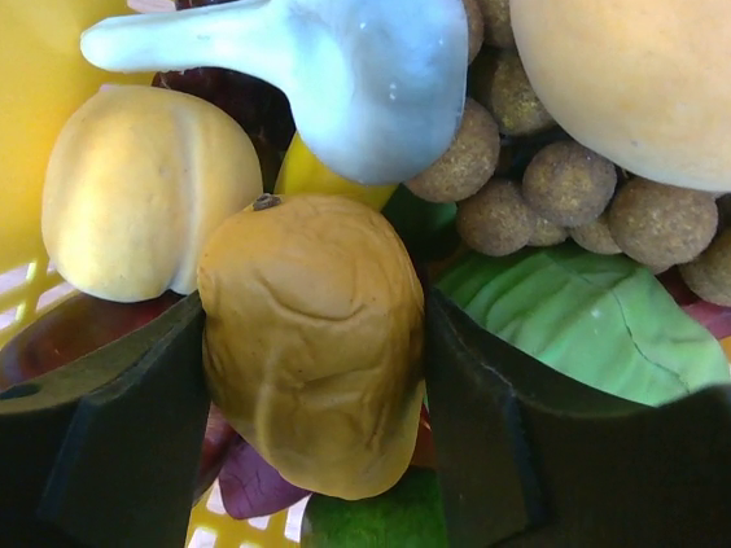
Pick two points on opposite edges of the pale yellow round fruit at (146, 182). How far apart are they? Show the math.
Real size ≈ 6.2 cm
Endpoints: (74, 287), (203, 100)
Size in the image = √((203 − 74)² + (287 − 100)²) = 227 px
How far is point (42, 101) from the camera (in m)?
0.13
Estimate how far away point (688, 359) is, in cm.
12.9
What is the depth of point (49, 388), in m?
0.07
